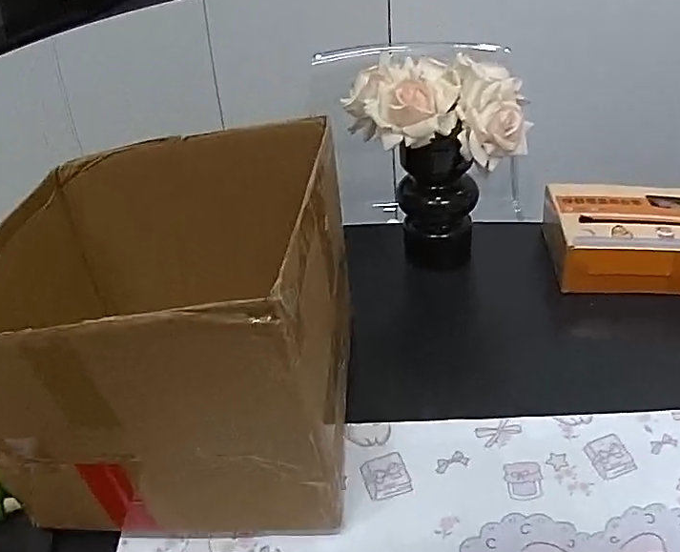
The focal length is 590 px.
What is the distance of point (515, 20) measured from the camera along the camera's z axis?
1214 millimetres

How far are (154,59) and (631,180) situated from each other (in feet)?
4.09

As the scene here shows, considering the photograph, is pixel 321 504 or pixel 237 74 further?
pixel 237 74

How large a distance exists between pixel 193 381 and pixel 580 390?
0.35 meters

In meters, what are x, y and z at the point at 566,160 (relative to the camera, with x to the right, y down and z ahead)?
(0.555, -0.311, 1.398)

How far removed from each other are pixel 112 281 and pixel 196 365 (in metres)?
0.34

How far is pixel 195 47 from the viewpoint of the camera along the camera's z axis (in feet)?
4.29

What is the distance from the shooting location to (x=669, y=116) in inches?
50.54

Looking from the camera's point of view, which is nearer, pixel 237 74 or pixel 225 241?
pixel 225 241

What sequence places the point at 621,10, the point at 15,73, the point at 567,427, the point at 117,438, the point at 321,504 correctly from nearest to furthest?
the point at 117,438, the point at 321,504, the point at 567,427, the point at 621,10, the point at 15,73

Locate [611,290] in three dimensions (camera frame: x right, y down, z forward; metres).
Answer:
(0.294, 0.008, 0.592)

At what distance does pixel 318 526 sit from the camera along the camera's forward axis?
1.341 ft

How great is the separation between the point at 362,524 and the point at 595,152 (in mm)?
1250

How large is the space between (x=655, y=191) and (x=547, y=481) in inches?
16.41

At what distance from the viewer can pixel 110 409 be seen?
0.34 m

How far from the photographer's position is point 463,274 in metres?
0.65

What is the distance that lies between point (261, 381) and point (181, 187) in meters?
0.29

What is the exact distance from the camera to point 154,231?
1.877 ft

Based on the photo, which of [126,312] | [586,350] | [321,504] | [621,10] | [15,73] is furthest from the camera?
[15,73]

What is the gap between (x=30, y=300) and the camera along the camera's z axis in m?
0.50

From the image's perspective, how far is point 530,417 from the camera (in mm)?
477

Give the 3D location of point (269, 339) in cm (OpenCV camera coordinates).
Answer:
(-3.7, 3.2, 30.2)

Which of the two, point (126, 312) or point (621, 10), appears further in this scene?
point (621, 10)
